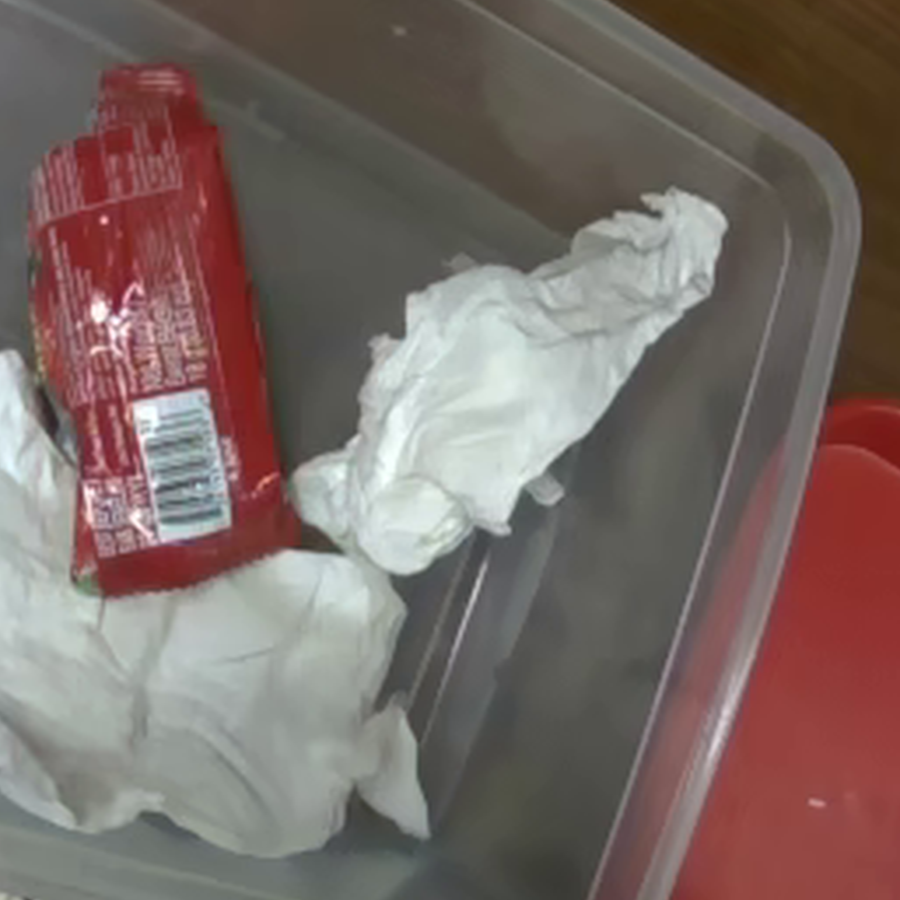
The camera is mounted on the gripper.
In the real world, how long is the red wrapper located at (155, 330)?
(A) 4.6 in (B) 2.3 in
A
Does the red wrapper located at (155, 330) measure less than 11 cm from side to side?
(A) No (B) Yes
B
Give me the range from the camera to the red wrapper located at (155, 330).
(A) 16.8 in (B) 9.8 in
B
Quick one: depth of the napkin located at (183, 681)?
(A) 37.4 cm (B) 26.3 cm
B
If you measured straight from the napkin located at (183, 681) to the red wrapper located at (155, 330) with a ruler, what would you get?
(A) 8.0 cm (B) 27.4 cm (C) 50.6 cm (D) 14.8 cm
A
